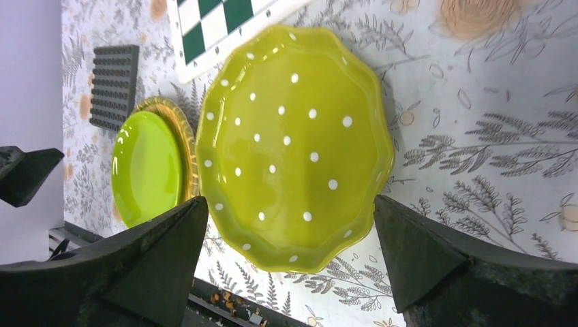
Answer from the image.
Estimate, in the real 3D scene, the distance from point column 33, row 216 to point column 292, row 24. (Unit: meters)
I'd say 0.73 metres.
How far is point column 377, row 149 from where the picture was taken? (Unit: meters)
It's 0.19 metres away.
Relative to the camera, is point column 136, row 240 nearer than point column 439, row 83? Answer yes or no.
Yes.
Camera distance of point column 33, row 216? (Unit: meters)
About 0.64 metres.
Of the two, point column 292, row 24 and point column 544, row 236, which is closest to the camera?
Point column 544, row 236, I think.
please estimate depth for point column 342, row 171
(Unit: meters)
The camera is 0.21 metres from point column 342, row 171.
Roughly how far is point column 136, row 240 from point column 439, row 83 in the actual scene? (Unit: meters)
I'd say 0.18 metres.
